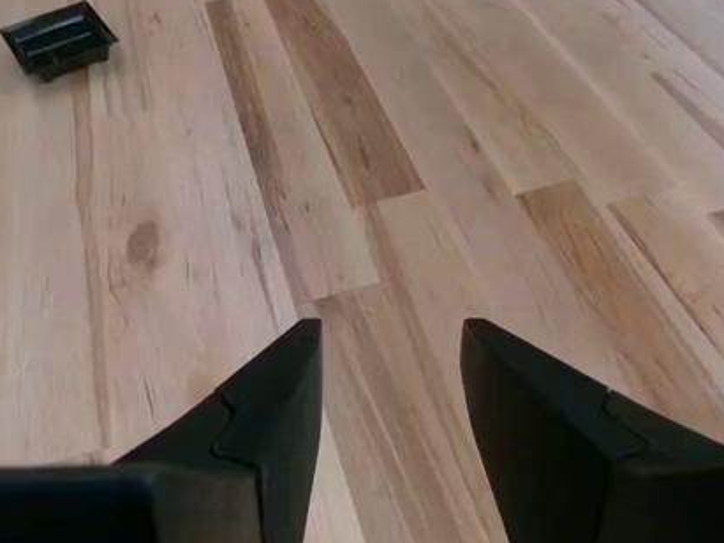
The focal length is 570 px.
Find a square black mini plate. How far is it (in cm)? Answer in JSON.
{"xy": [59, 41], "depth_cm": 38.2}
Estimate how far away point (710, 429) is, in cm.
23.4
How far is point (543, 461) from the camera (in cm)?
7.1
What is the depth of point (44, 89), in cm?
37.3
